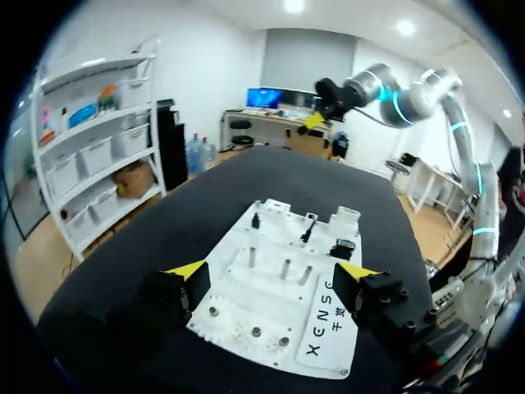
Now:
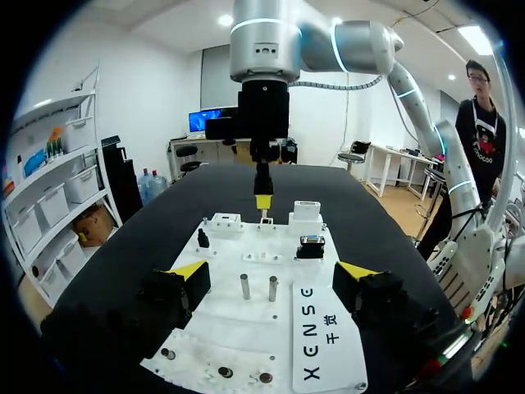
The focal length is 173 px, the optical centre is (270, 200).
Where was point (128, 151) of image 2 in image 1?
[181, 115]
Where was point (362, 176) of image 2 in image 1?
[404, 188]
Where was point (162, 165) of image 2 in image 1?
[213, 132]
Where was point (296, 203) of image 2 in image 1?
[340, 208]
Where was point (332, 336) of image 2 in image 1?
[337, 325]
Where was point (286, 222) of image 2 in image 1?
[327, 221]
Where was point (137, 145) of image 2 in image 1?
[191, 110]
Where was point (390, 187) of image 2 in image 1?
[427, 206]
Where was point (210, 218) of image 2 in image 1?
[263, 202]
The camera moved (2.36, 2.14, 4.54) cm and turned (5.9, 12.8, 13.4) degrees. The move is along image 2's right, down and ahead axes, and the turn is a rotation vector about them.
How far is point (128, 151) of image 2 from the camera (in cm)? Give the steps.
Match in image 1: (181, 115)
Lens distortion: too large to triangulate
Depth by eye ≈ 150.4 cm
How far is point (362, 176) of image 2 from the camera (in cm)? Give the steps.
Match in image 1: (404, 188)
Lens distortion: too large to triangulate
Depth by eye ≈ 268.7 cm
